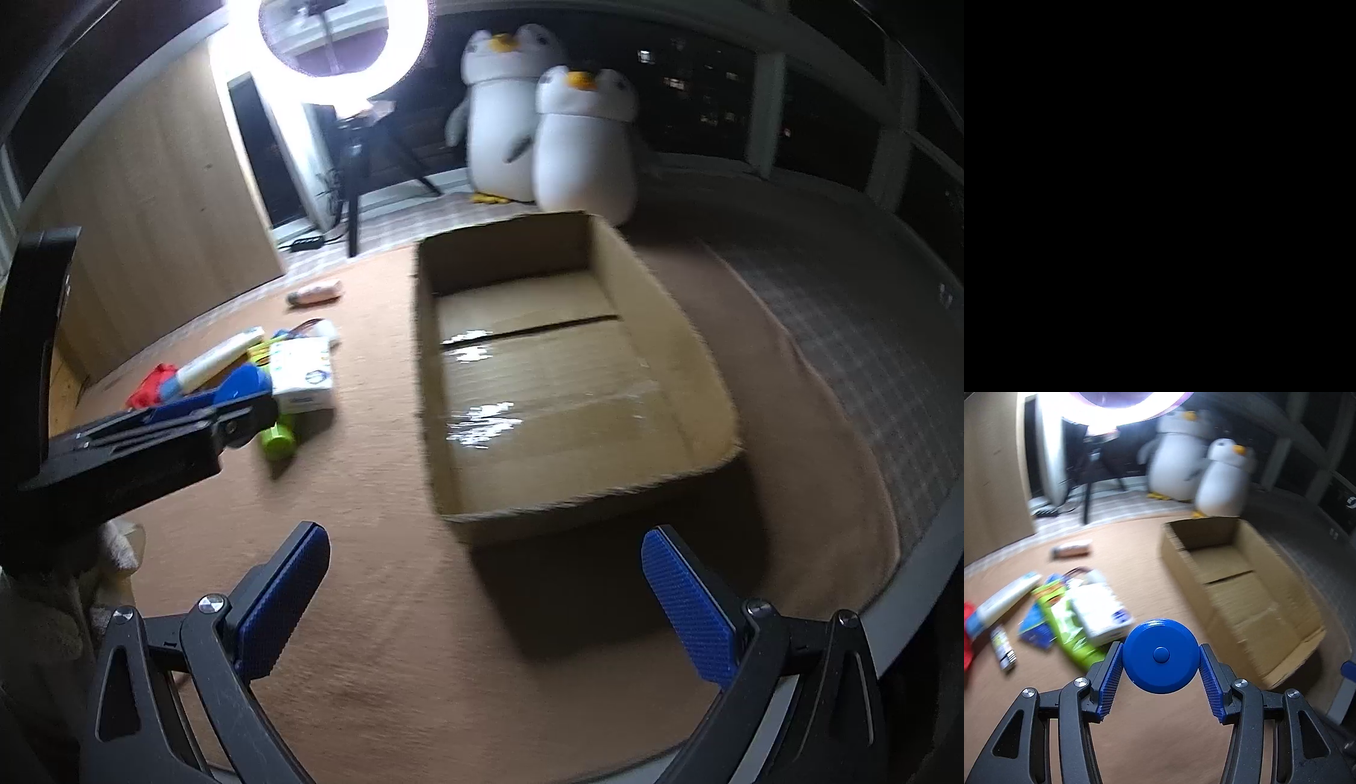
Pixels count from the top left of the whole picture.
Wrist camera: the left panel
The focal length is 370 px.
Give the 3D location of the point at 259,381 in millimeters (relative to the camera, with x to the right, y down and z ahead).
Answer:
(-117, -20, 169)

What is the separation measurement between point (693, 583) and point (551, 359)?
228 millimetres

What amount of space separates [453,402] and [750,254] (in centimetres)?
42.4

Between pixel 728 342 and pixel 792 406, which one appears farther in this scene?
pixel 728 342

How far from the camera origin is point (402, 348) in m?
0.321

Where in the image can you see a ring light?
[343,48]

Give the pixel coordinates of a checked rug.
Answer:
(855, 337)

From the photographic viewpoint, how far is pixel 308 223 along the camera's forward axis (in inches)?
20.49

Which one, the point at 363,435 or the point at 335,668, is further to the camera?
the point at 363,435

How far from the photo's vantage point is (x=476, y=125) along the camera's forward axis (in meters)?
0.386

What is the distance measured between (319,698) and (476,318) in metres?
0.320

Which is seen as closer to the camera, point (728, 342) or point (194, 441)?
point (194, 441)

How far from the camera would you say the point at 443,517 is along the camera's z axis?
0.532 ft

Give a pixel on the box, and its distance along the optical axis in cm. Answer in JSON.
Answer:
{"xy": [559, 374], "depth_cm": 27.5}

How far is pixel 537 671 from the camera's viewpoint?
171mm

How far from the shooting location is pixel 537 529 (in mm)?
185

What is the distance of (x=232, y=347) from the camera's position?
33.8 centimetres

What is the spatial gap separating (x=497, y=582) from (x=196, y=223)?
586mm

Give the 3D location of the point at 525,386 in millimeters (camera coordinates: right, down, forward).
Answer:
(30, -24, 273)

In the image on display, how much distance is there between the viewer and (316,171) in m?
0.435
